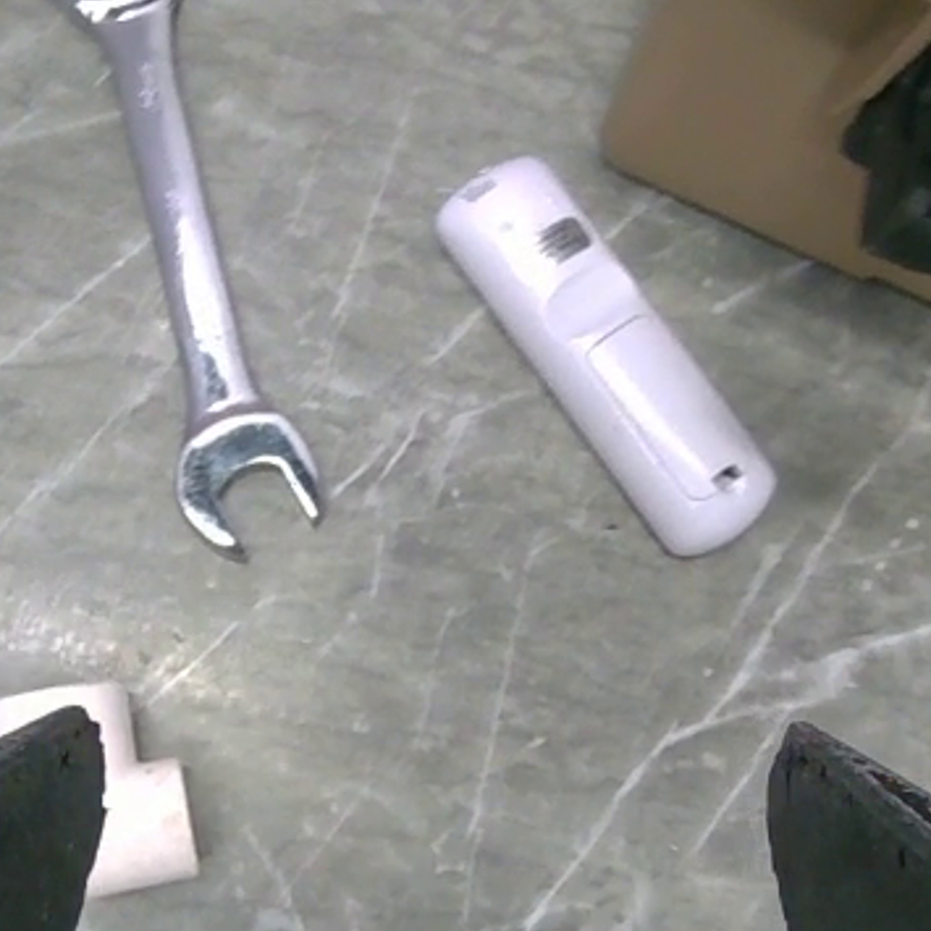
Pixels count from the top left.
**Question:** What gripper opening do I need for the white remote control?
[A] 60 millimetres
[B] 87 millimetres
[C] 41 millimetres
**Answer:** C

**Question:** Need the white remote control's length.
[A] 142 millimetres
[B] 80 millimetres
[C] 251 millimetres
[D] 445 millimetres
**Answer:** A

